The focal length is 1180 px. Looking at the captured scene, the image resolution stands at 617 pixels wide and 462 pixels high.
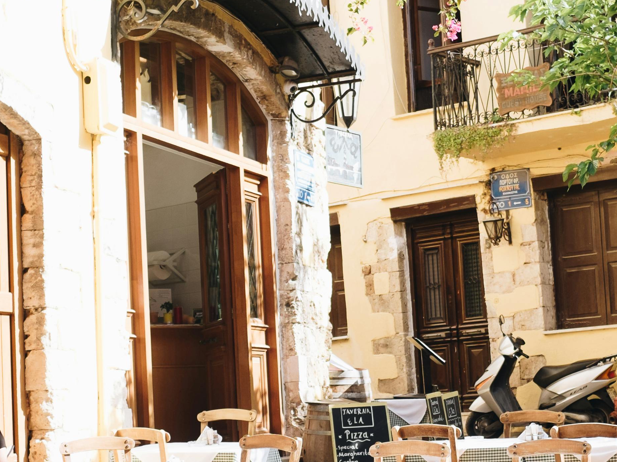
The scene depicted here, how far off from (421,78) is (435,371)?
13.4ft

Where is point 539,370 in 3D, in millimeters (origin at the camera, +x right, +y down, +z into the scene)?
(2828, 1716, 14467)

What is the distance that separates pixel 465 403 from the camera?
15.3 meters

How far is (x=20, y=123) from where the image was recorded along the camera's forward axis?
7585 mm

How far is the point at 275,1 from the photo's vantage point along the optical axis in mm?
9788

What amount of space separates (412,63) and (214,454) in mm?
10039

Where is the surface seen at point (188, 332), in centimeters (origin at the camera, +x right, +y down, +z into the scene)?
(-109, 92, 1073)

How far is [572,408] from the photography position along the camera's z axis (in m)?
13.6

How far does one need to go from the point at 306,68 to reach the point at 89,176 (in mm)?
3252

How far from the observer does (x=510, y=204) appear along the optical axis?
15.2 meters

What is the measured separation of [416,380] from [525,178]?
3215 millimetres

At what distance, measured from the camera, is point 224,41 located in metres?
9.89

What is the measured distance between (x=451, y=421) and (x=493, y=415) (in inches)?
114

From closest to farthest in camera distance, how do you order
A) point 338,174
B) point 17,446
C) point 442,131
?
1. point 17,446
2. point 338,174
3. point 442,131

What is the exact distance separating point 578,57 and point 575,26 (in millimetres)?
285

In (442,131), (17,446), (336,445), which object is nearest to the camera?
(17,446)

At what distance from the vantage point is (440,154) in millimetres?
15347

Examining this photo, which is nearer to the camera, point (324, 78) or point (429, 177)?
point (324, 78)

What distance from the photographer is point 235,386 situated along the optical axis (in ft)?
32.9

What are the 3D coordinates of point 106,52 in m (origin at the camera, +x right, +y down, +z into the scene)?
(-1.45, -1.29, 8.54)

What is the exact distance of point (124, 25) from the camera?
8801 millimetres

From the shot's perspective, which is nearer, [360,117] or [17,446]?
[17,446]

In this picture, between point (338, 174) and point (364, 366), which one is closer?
point (338, 174)
